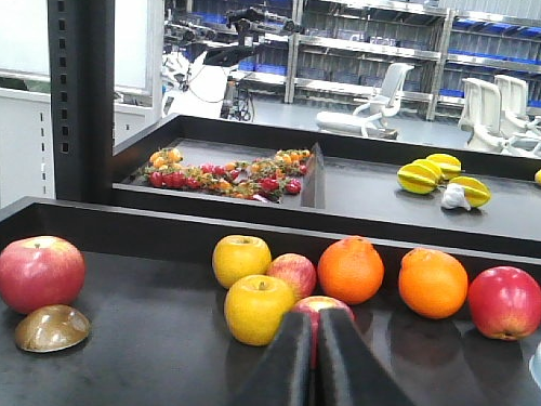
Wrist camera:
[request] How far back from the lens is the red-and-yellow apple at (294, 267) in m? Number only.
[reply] 0.698
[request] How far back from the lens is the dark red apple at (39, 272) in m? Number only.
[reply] 0.589
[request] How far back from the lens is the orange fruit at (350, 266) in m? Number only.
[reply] 0.711
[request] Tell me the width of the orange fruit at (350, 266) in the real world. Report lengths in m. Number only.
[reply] 0.089
